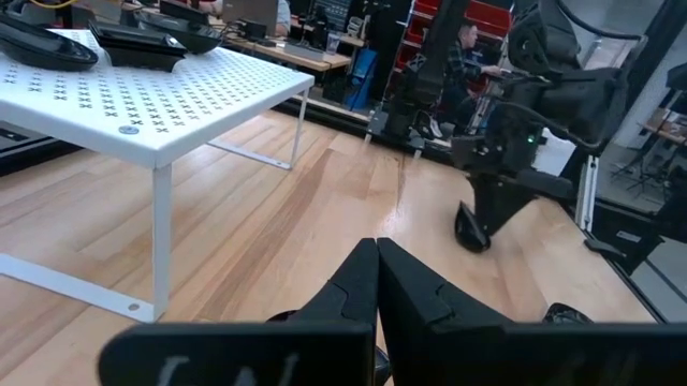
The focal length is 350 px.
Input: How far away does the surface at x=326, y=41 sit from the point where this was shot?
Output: 106.9 inches.
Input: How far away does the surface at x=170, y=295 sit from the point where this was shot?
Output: 10.8 inches.
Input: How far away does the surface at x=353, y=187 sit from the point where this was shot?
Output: 21.0 inches.
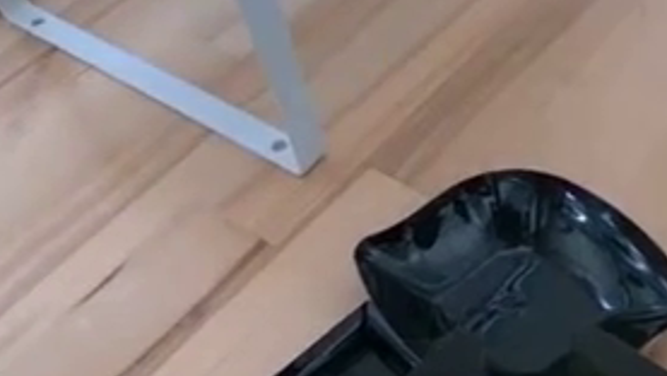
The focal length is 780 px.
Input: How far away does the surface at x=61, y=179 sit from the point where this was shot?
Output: 14.2 inches.
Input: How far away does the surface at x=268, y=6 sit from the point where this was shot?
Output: 10.8 inches.
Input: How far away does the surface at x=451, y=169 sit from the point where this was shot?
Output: 12.5 inches.
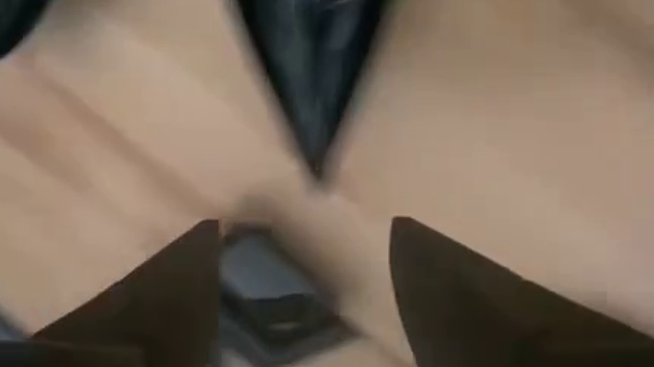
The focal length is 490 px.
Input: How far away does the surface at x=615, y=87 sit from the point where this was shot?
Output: 5.4 inches.
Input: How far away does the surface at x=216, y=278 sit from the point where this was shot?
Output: 3.6 inches.
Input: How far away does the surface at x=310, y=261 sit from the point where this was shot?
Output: 7.9 inches.
